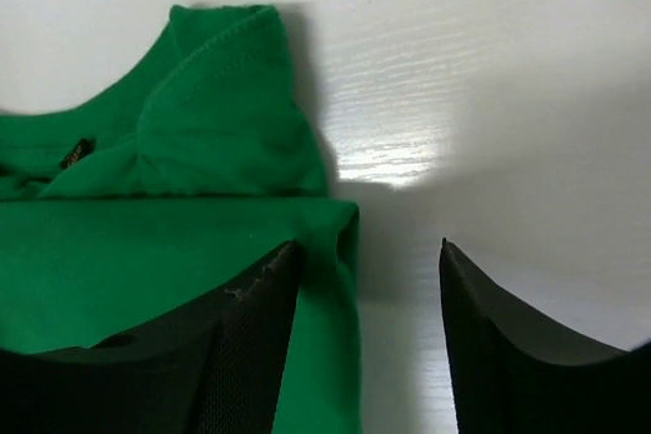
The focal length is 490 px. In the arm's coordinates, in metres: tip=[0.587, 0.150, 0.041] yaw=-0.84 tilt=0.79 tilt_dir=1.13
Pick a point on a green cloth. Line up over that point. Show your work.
Green cloth: at (203, 174)
Where the gripper would land: (390, 239)
Offset right in the image ≈ -0.059 m
Offset up in the image ≈ 0.022 m
Image right, in the arm's axes = (cos(yaw), sin(yaw)) = (cos(-0.84), sin(-0.84)) = (0.667, -0.745)
Image up, in the arm's axes = (-sin(yaw), cos(yaw)) = (0.745, 0.667)
Move = offset right × image right + offset up × image up = -0.059 × (0.667, -0.745) + 0.022 × (0.745, 0.667) = (-0.023, 0.059) m
Target = tip + move = (0.587, 0.150) + (-0.023, 0.059) = (0.564, 0.209) m
Length of the move = √((-0.023)² + 0.059²) = 0.063 m
Lined up already (within 0.02 m)? 0.063 ≥ 0.02, so no
